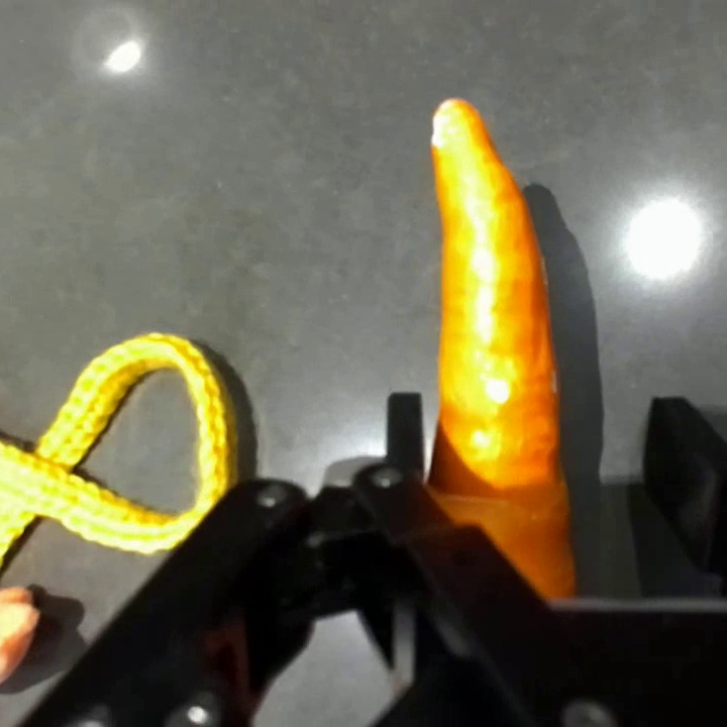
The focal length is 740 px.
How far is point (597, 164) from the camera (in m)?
0.213
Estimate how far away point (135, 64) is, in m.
0.259
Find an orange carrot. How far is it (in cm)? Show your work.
Pixel: (491, 304)
Endpoints: (439, 355), (553, 344)
Size in the image = √((553 - 439)² + (355 - 344)²) = 115 px
True size ≈ 2.5 cm
Distance = focal length · true size / size in the image = 740 · 2.5 / 115 = 16.1 cm
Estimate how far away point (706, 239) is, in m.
0.201
